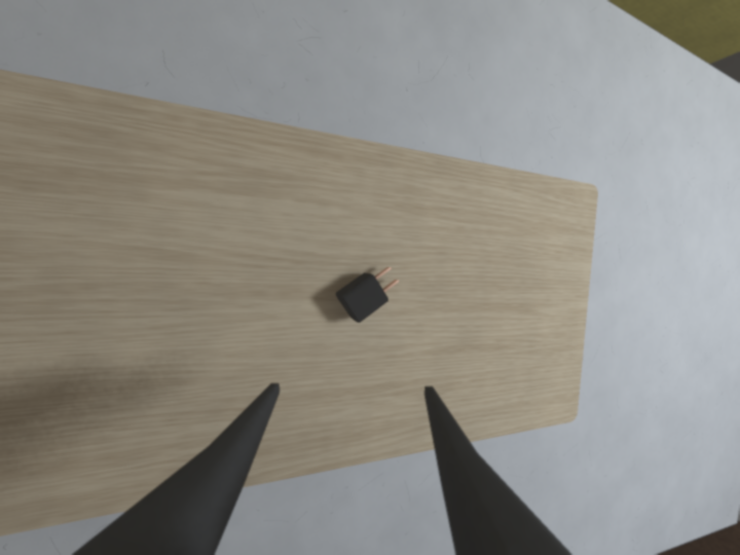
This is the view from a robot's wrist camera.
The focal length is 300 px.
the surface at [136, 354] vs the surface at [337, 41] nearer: the surface at [136, 354]
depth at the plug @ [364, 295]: 0.228 m
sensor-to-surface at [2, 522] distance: 0.183 m
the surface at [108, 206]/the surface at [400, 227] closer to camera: the surface at [108, 206]
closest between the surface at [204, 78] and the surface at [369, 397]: the surface at [204, 78]
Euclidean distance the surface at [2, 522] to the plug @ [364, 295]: 0.263 m
